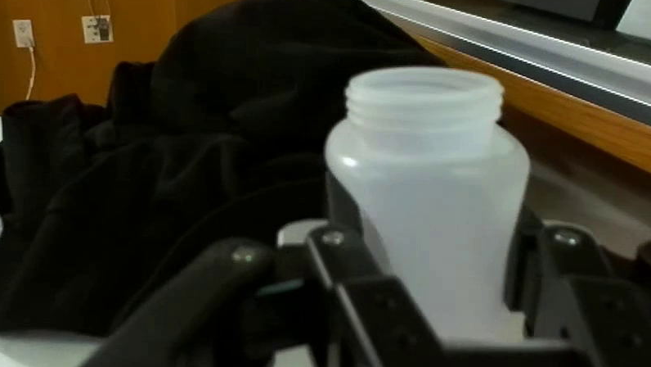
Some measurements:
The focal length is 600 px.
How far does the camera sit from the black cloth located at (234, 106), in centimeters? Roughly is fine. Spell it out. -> Forty-two centimetres.
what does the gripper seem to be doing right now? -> it seems to be gripping or picking up a translucent white bottle.
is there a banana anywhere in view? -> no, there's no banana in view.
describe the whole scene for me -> a dark gripper is around an open, translucent white plastic bottle in the foreground. behind it is a big heap of black fabric, with an orange-brown wall that has an outlet and a plugged-in white cord. a metal-edged ledge or frame runs along the upper right.
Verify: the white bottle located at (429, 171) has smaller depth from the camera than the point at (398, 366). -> Nope.
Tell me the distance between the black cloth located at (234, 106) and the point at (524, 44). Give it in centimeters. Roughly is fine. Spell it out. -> Twenty-two centimetres.
